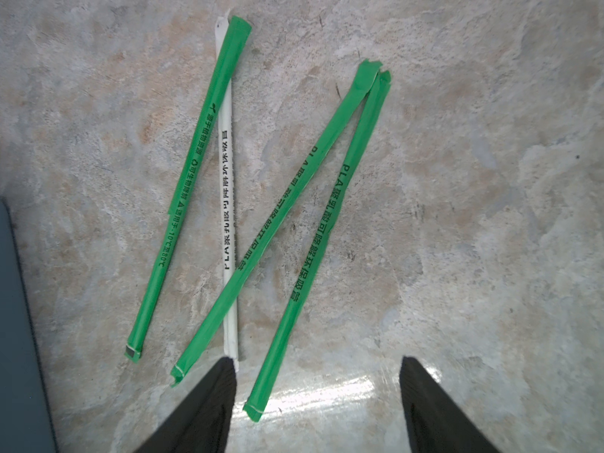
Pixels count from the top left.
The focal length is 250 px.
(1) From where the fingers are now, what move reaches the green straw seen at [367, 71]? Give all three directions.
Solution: Expressed in the hand's own frame, the displacement to the green straw seen at [367, 71] is 3 cm right, 10 cm up and 13 cm forward.
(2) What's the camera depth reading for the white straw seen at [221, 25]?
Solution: The distance from the camera to the white straw seen at [221, 25] is 19 cm.
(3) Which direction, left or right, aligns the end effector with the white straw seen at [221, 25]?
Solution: To grasp the white straw seen at [221, 25], the jaws have to slide left.
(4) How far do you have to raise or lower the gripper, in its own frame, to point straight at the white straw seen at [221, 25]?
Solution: In end-effector coordinates, the vertical delta from the gripper's pointing axis to the white straw seen at [221, 25] is 13 cm up.
